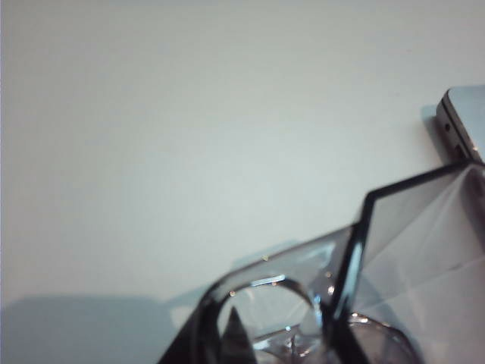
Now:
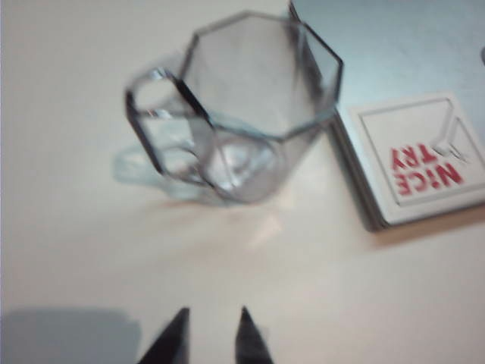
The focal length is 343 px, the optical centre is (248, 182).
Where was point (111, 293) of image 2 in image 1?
out of view
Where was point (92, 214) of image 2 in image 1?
out of view
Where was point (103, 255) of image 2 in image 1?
out of view
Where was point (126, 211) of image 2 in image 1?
out of view
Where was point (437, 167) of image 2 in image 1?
out of view
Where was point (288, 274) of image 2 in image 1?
out of view
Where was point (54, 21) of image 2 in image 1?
[115, 108]
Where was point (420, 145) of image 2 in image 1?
out of view
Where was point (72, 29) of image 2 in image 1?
[136, 122]
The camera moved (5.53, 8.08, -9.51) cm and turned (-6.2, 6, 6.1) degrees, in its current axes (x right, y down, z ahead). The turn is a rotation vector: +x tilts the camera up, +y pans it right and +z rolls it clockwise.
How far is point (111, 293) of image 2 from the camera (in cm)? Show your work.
Match in image 1: out of view, so can't triangulate
Depth ~ 21.3 cm
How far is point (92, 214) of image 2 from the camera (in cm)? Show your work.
Match in image 1: out of view, so can't triangulate
Depth ~ 23.3 cm
